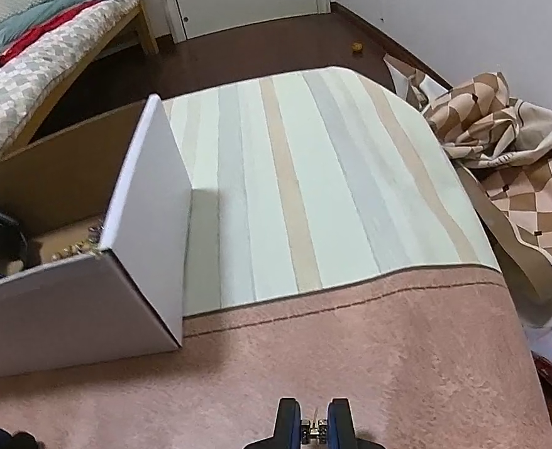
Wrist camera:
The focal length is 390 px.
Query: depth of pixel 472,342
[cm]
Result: Roughly 14.5 cm.
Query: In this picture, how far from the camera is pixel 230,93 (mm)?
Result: Roughly 340 mm.
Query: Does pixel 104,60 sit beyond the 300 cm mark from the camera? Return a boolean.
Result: False
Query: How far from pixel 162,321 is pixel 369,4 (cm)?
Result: Roughly 181.5 cm.
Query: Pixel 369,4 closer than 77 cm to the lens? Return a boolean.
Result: False
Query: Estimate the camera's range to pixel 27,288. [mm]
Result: Roughly 123 mm.
